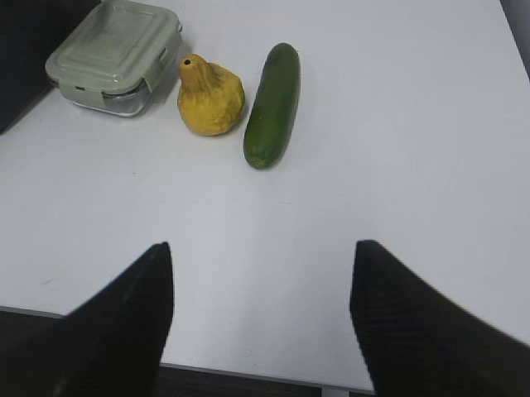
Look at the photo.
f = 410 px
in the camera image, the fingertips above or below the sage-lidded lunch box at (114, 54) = Below.
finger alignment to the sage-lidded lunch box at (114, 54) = Left by 14.2 cm, up by 2.2 cm.
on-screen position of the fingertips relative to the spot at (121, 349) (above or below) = Above.
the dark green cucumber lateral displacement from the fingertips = Right by 1.5 cm.
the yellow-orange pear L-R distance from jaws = Left by 4.3 cm.
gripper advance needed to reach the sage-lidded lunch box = 33.0 cm.
